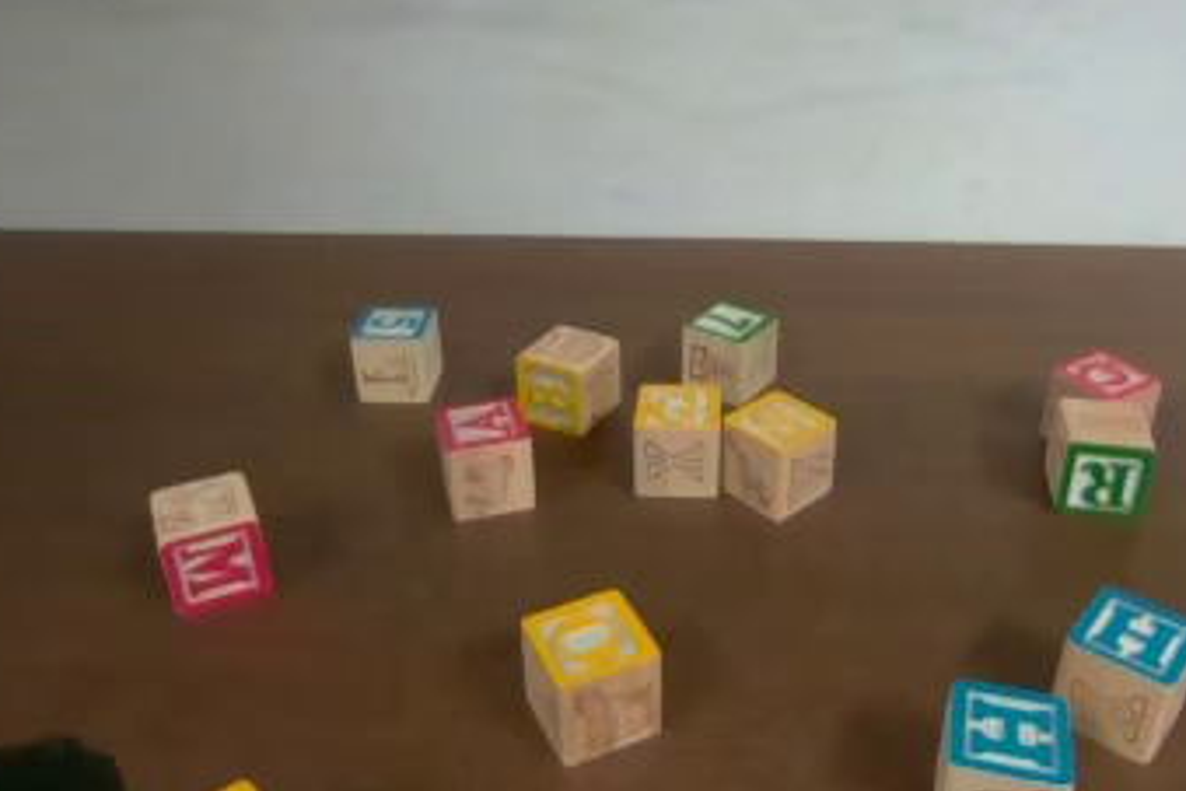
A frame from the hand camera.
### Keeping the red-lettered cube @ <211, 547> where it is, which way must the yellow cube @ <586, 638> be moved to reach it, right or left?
left

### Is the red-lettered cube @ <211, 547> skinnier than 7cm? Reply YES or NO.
YES

